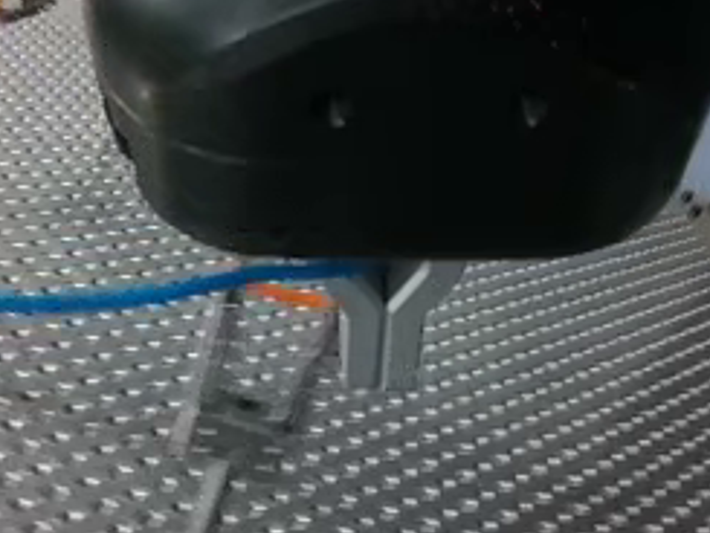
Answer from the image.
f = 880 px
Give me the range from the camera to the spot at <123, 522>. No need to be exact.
Somewhere near 35 centimetres.
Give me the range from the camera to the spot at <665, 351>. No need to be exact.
Somewhere near 61 centimetres.
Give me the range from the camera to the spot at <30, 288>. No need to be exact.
Somewhere near 45 centimetres.
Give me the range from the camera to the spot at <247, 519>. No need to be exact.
Somewhere near 37 centimetres.
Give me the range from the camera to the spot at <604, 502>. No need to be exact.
Somewhere near 45 centimetres.
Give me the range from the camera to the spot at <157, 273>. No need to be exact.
Somewhere near 50 centimetres.
